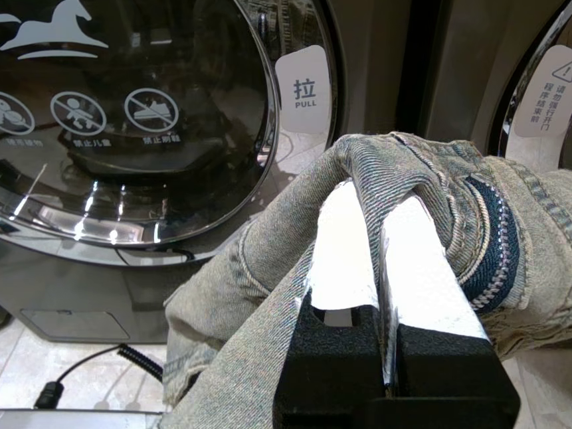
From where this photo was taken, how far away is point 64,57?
Around 42.6 centimetres.
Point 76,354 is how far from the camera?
Around 89.8 centimetres.
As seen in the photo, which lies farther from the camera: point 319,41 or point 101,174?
Point 101,174.
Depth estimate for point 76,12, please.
Around 39.8 centimetres.
